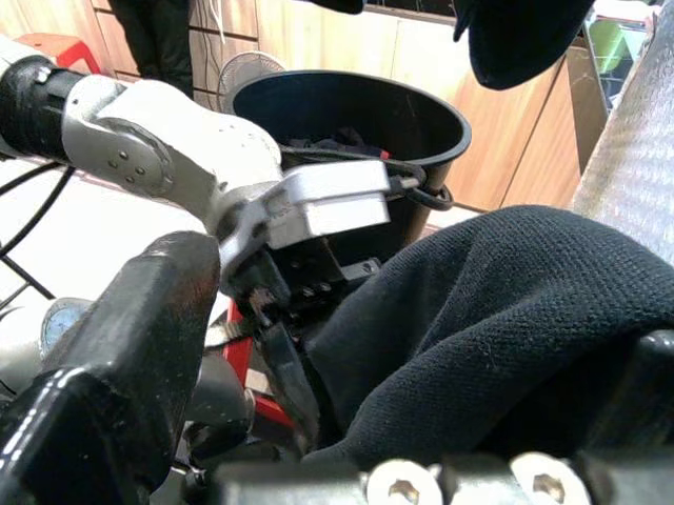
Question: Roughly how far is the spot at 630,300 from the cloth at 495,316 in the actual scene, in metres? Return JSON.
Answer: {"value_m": 0.020}

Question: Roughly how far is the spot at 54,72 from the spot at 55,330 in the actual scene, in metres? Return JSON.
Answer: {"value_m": 0.209}

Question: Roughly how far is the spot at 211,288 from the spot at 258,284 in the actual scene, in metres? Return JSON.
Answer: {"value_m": 0.084}

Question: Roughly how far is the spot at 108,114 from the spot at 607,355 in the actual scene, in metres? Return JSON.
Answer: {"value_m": 0.227}

